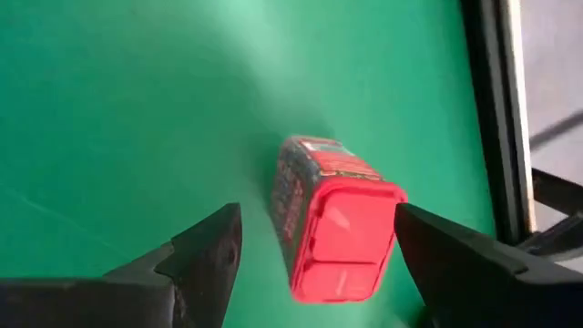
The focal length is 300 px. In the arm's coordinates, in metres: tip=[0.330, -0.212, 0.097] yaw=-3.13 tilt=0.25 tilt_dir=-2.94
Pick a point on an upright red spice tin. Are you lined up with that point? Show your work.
Upright red spice tin: at (332, 216)
Going straight down, the gripper lands at: (307, 193)
Gap right in the image ≈ 0.009 m
Gap up in the image ≈ -0.008 m
Image right, in the arm's axes = (cos(yaw), sin(yaw)) = (cos(-3.13), sin(-3.13)) = (-1.000, -0.012)
Image up, in the arm's axes = (-sin(yaw), cos(yaw)) = (0.012, -1.000)
Move = gap right * image right + gap up * image up = 0.009 * (-1.000, -0.012) + (-0.008) * (0.012, -1.000) = (-0.009, 0.008) m
New position = tip + move = (0.330, -0.212) + (-0.009, 0.008) = (0.321, -0.204) m
Length of the move = sqrt((-0.009)^2 + 0.008^2) = 0.012 m
Lined up (within 0.02 m)? 0.012 < 0.02, so yes
